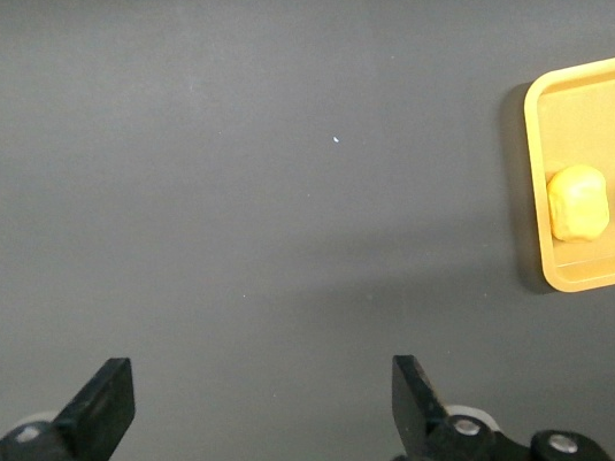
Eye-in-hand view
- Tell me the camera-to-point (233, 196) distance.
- 0.535 m
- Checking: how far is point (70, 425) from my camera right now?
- 0.113 m
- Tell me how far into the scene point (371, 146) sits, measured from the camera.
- 0.529 m
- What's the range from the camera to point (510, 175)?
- 0.542 m
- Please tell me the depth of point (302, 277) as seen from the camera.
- 0.559 m
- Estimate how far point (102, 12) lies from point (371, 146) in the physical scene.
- 0.344 m
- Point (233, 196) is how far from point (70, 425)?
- 0.432 m
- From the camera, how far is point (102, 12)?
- 0.487 m
